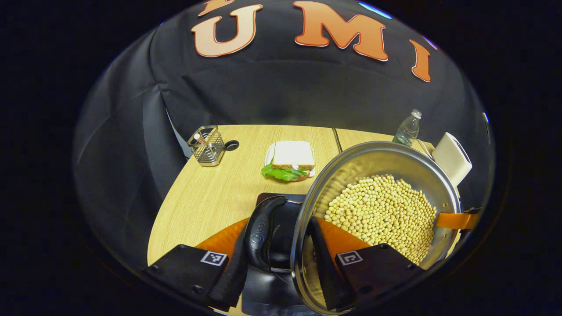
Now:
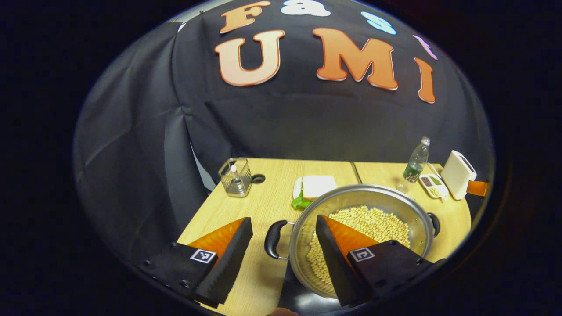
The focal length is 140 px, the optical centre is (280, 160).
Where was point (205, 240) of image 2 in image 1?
on the gripper
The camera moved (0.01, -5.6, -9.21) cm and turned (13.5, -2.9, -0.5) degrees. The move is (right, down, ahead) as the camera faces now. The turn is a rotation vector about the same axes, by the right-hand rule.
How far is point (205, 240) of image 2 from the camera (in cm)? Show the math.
Match in image 1: it moves with the camera, so can't triangulate
Depth ≈ 8.7 cm
